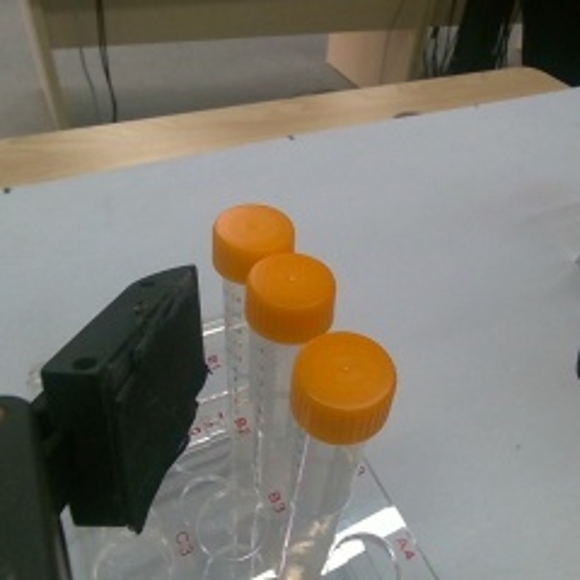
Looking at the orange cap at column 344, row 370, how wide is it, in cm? It's about 2 cm across.
